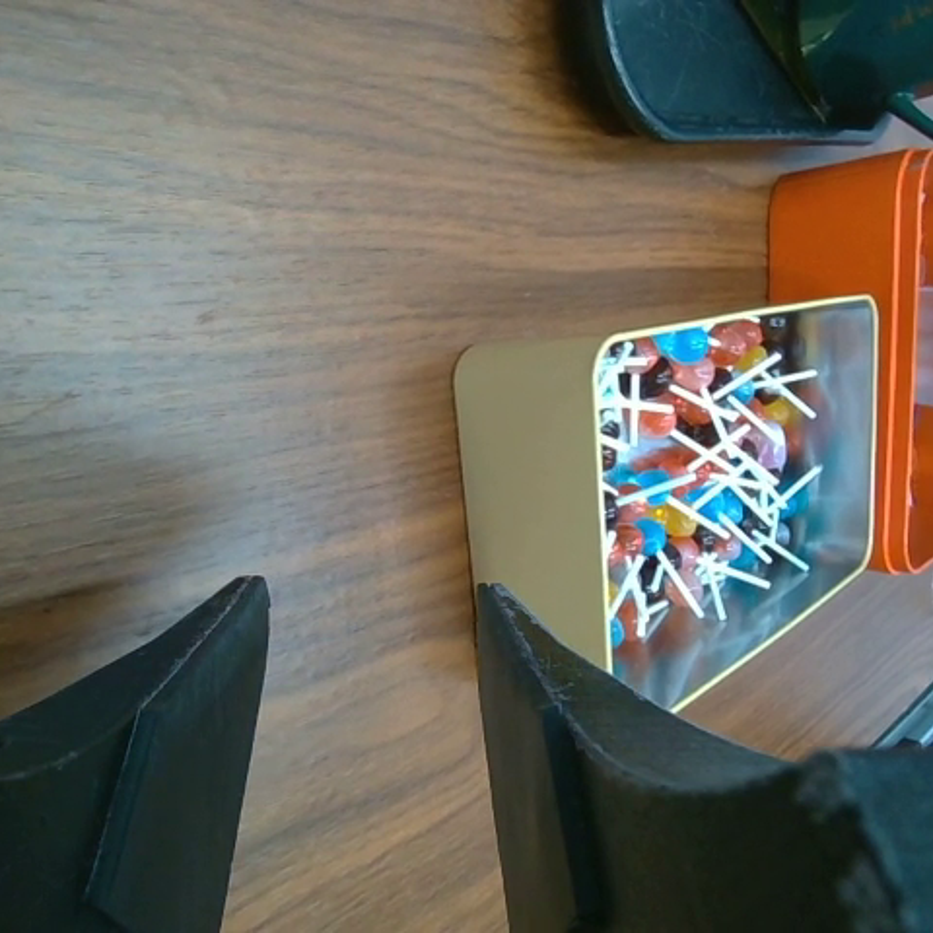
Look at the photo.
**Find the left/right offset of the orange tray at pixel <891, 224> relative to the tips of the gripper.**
20.3 cm to the right

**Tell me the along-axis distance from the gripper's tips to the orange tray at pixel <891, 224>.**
19.6 cm

